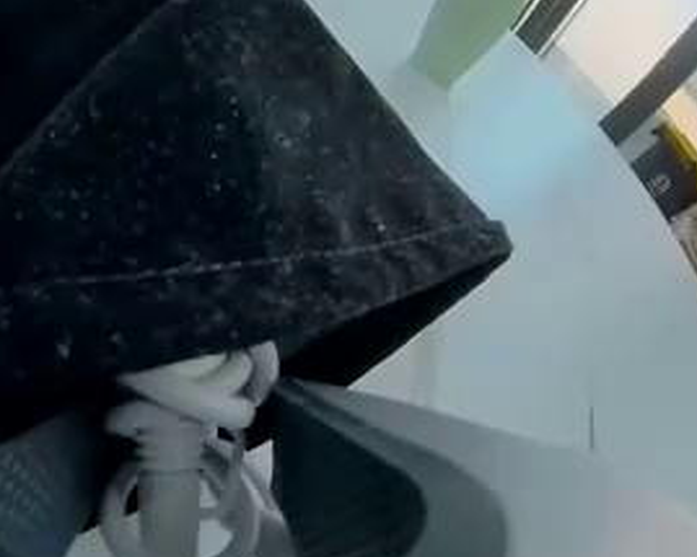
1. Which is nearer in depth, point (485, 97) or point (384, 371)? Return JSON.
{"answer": "point (384, 371)"}
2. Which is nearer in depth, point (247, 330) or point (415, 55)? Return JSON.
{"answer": "point (247, 330)"}
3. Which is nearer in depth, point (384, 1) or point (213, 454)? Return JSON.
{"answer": "point (213, 454)"}
